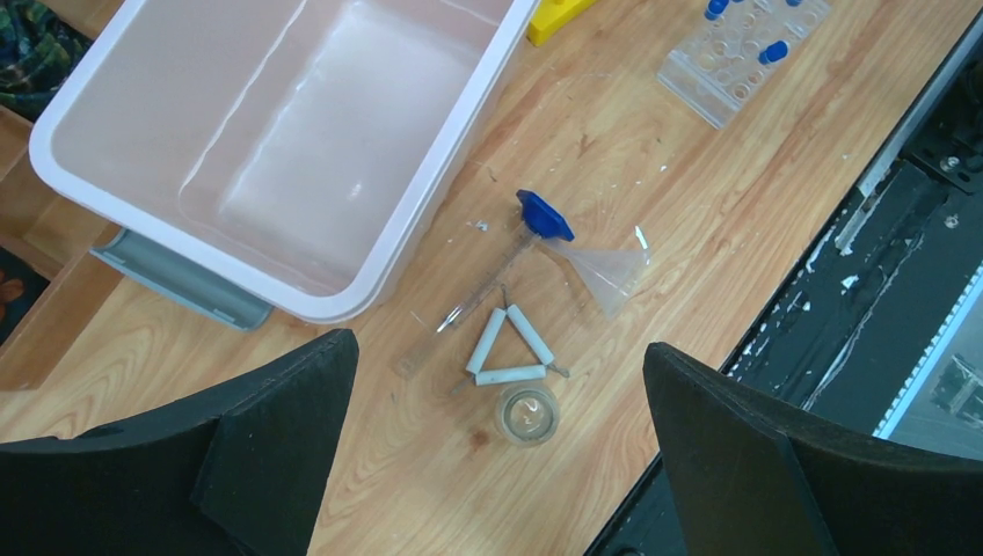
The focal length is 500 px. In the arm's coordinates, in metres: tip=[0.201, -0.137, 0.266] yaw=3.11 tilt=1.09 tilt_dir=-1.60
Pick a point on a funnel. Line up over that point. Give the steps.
Funnel: pixel (609, 269)
Going straight down, the gripper lands at: (501, 374)
Gap right in the image ~ 0.087 m
Gap up in the image ~ 0.088 m
Image right, in the arm's axes = (cos(yaw), sin(yaw)) = (cos(3.11), sin(3.11)) = (-1.000, 0.032)
Image up, in the arm's axes = (-sin(yaw), cos(yaw)) = (-0.032, -1.000)
Move = gap right * image right + gap up * image up = 0.087 * (-1.000, 0.032) + 0.088 * (-0.032, -1.000) = (-0.090, -0.085) m
Goal = tip + move = (0.201, -0.137) + (-0.090, -0.085) = (0.111, -0.222) m
Distance to move = sqrt((-0.090)**2 + (-0.085)**2) = 0.124 m
Lined up before the move (within 0.02 m)? 0.124 >= 0.02, so no
